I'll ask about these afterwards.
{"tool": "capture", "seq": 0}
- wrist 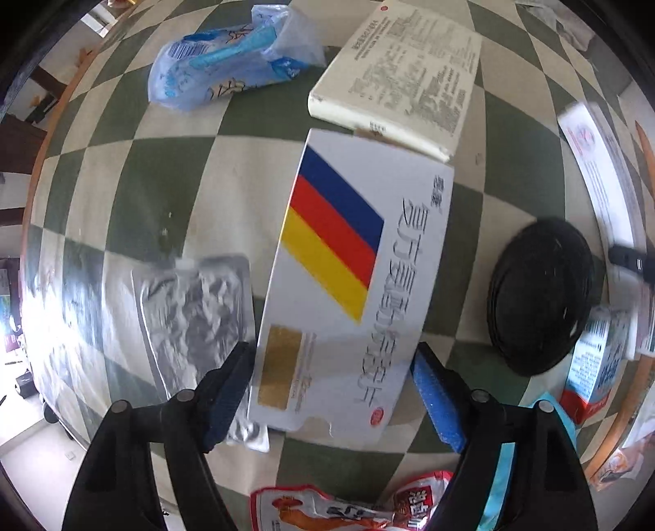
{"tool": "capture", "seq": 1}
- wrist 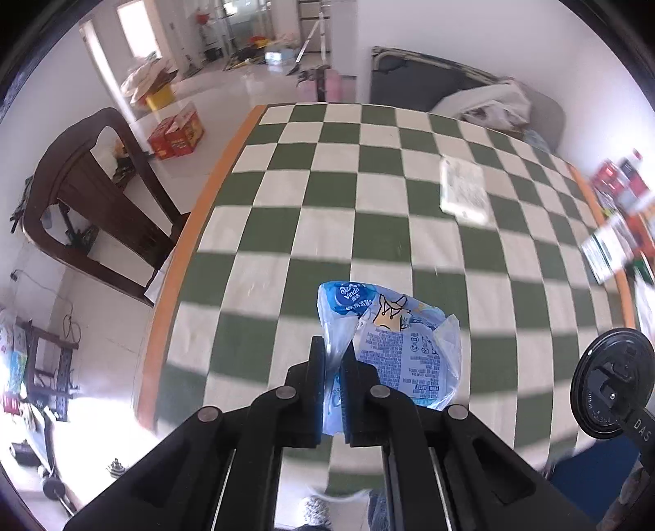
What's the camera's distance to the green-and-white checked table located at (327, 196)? ~378 mm.
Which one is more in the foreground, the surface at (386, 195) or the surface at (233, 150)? The surface at (386, 195).
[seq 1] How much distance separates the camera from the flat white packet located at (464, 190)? ~376 mm.
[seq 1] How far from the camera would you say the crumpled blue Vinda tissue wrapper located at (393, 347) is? ~110 mm.
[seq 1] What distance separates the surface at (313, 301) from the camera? ~308 mm.
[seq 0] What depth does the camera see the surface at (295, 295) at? ~101 mm.
